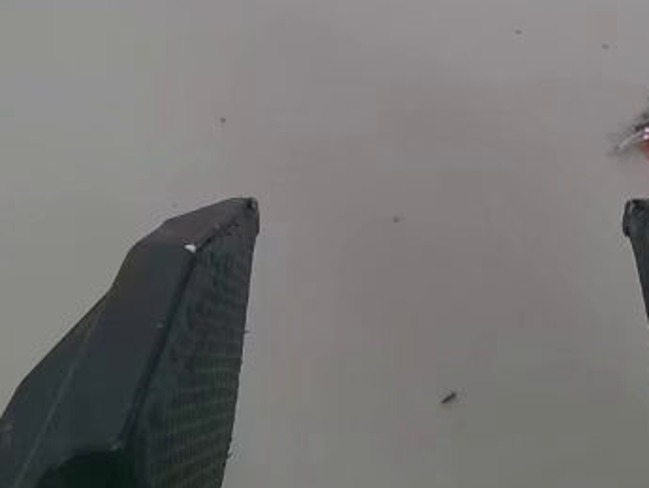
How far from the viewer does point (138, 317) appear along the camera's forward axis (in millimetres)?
71

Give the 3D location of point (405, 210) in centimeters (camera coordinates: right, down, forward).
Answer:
(2.2, -0.9, 19.8)

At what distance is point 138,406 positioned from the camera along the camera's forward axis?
0.064 meters

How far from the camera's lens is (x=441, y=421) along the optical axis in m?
0.147

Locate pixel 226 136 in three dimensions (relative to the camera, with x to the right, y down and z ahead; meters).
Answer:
(-0.028, -0.032, 0.219)

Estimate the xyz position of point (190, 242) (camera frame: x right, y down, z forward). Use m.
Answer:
(-0.014, 0.000, 0.079)

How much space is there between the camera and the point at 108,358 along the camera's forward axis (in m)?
0.067

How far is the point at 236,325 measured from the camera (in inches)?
3.59

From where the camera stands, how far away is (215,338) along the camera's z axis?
3.25 inches

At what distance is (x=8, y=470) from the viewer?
0.062 m

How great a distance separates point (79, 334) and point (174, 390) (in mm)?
10

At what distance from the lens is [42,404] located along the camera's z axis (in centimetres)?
6.6

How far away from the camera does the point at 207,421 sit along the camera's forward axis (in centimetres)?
7.9
